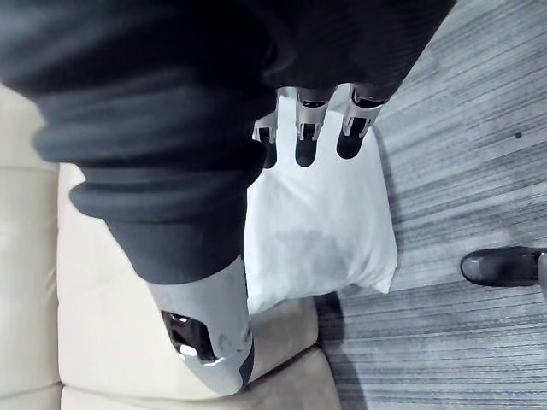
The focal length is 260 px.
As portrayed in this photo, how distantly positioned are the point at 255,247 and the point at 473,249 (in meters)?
0.43

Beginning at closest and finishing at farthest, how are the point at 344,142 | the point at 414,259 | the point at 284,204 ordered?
the point at 344,142, the point at 284,204, the point at 414,259

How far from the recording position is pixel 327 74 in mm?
70

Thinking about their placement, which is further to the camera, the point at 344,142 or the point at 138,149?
the point at 344,142

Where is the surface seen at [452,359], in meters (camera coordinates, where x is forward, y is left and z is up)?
(0.502, -0.364, -0.283)

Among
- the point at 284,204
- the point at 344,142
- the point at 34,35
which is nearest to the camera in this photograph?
the point at 34,35

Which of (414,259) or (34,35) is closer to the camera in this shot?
(34,35)

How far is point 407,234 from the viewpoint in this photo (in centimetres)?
55.5

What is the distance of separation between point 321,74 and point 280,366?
0.52m

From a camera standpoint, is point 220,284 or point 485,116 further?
point 485,116

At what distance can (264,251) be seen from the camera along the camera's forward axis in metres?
0.38

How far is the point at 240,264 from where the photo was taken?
7.0cm

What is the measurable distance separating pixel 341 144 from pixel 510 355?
571 millimetres

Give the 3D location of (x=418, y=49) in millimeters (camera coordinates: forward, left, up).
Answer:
(70, -41, 45)

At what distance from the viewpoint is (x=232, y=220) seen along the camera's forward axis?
0.06m

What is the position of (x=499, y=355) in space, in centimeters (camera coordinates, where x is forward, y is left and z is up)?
(46.9, -43.1, -26.2)

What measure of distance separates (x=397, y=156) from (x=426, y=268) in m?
0.25

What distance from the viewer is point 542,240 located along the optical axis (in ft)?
1.46

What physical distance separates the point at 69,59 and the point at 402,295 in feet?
2.08

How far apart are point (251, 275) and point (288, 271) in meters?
0.06

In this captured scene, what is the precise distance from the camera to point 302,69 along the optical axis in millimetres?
65

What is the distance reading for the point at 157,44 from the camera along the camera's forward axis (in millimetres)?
37

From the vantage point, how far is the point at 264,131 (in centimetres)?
15.5
